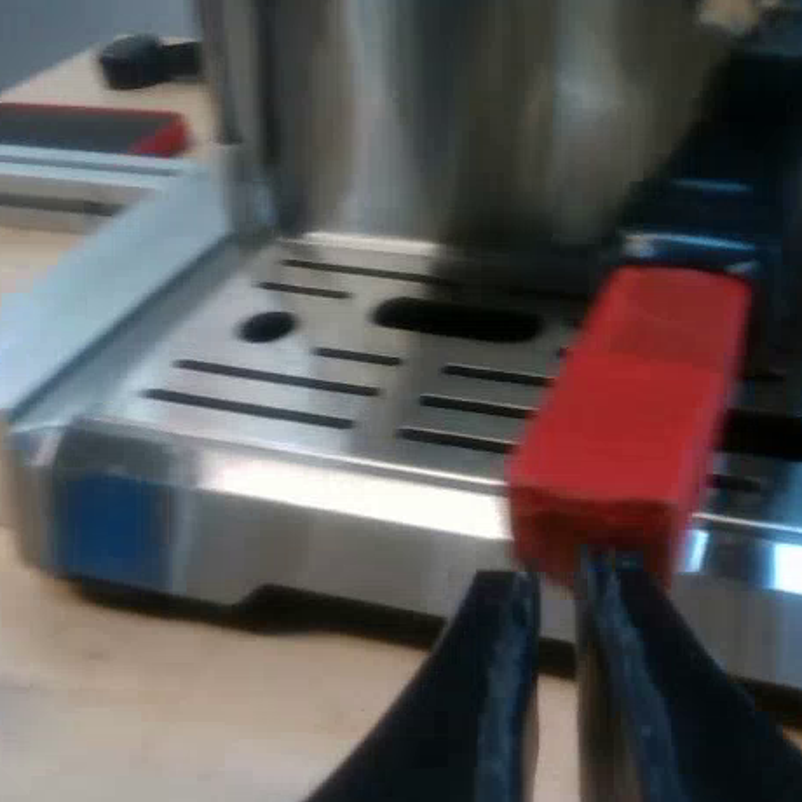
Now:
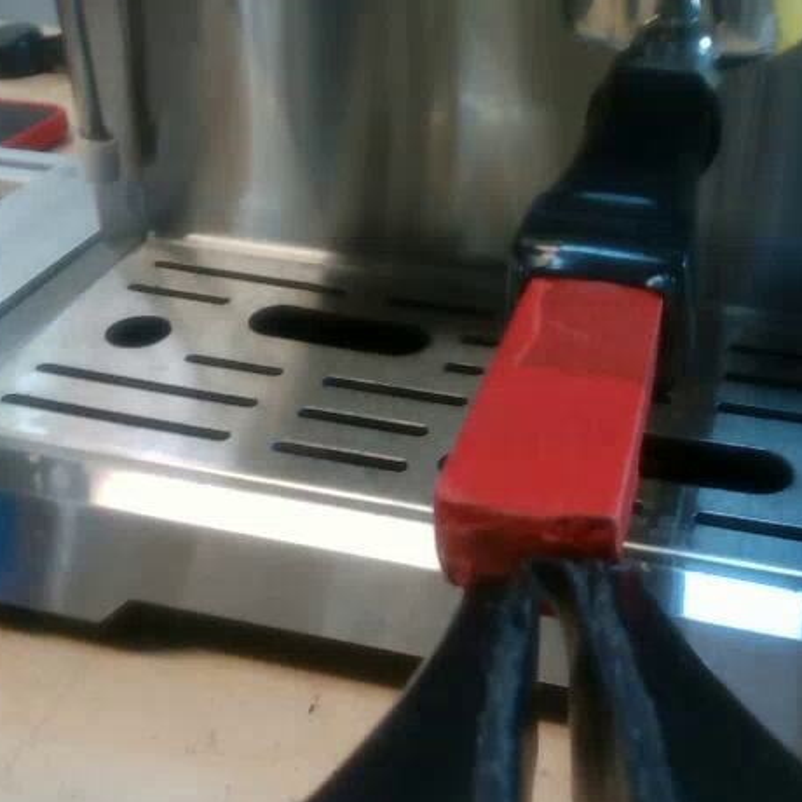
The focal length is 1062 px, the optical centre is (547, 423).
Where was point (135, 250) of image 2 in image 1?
[262, 249]
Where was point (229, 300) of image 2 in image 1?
[352, 295]
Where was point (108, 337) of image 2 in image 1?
[238, 333]
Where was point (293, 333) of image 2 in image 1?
[409, 324]
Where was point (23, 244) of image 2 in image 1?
[158, 249]
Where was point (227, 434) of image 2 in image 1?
[350, 421]
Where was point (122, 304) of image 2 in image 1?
[252, 301]
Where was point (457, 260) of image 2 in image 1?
[565, 248]
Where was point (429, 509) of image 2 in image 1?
hidden
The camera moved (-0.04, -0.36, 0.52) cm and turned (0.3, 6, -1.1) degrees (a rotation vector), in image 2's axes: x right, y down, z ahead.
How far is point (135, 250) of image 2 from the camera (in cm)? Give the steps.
Same point in image 1: (262, 249)
Lens distortion: small
With the camera's turn undone = (262, 249) rotated by (-0.3, -6, 1.1) degrees = (143, 242)
Parallax in x = 143 − 135 = 8 px, too small to triangulate
Depth by eye ≈ 35.7 cm
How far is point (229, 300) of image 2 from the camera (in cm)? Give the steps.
Same point in image 1: (352, 295)
Lens distortion: small
With the camera's turn undone = (352, 295) rotated by (-0.3, -6, 1.1) degrees = (237, 293)
Parallax in x = 237 − 229 = 8 px, too small to triangulate
Depth by eye ≈ 33.1 cm
